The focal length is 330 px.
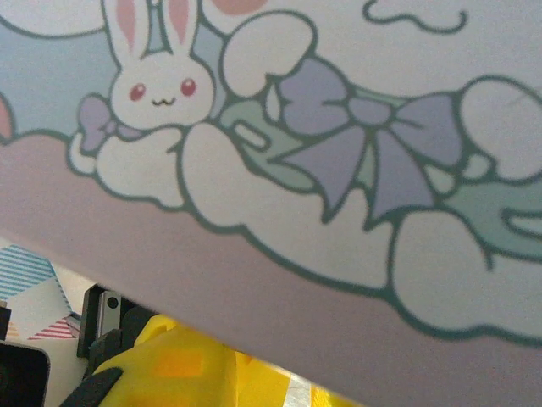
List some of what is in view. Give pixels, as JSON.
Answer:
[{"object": "tin box", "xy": [297, 170]}]

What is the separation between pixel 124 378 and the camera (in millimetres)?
57
